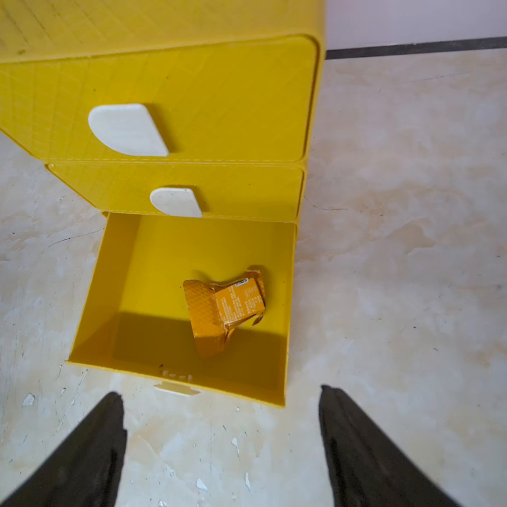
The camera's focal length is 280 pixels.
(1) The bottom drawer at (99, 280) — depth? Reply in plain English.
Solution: About 28.0cm from the camera.
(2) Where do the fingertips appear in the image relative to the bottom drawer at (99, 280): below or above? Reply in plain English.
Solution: In the image, the fingertips are below the bottom drawer at (99, 280).
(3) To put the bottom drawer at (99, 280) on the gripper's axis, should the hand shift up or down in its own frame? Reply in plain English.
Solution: Go down.
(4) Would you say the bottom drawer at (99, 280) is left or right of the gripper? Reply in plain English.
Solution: Looks like left.
